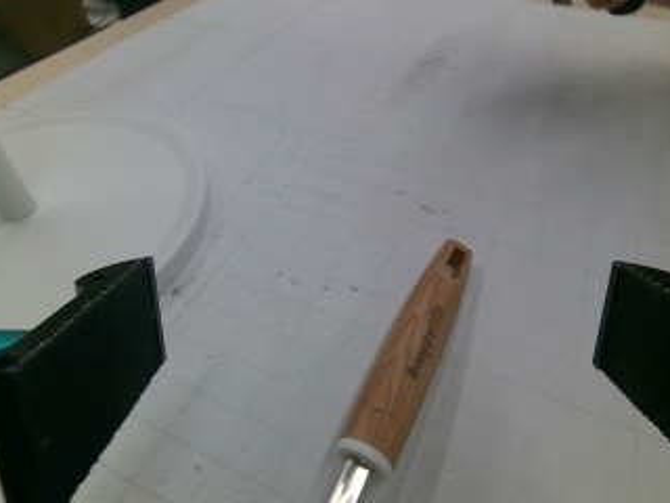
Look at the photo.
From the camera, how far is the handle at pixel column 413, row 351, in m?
0.178
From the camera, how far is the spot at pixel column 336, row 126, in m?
0.335
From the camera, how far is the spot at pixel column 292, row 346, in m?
0.204
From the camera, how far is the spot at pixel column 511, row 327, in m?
0.211
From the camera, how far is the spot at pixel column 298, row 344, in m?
0.205
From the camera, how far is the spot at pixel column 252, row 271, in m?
0.236
